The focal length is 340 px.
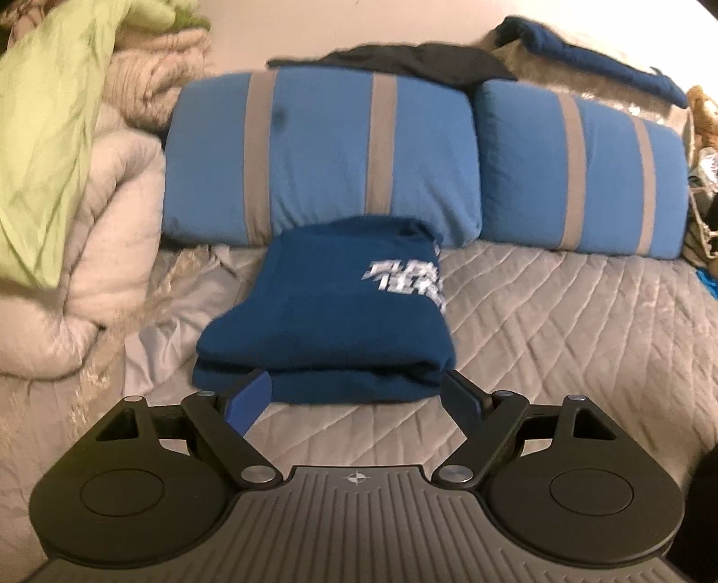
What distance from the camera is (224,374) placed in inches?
12.15

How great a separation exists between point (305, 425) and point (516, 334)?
27.4 cm

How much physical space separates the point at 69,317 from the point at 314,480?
0.472 meters

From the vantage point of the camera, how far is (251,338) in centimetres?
28.6

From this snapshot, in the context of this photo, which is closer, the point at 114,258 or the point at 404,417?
the point at 404,417

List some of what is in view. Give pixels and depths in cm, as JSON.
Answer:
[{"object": "folded navy T-shirt", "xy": [323, 314], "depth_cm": 31.1}, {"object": "cream comforter", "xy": [90, 224], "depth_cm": 35.3}, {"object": "grey quilted bedspread", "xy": [560, 323], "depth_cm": 41.1}]

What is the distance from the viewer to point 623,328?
0.394 meters

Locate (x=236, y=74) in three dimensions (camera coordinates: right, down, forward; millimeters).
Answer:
(-217, -414, 484)

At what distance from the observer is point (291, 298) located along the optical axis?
34.3cm

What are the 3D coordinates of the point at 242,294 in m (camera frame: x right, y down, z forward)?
(-0.168, -0.007, 0.481)

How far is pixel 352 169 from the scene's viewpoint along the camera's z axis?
52.3 centimetres

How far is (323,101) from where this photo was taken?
0.493m

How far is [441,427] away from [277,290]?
0.226m

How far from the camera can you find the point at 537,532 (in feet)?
0.131

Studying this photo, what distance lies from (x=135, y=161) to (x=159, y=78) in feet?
0.637

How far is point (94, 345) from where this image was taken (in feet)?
1.155

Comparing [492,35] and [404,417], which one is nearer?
[404,417]

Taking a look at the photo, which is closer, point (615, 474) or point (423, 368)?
point (615, 474)
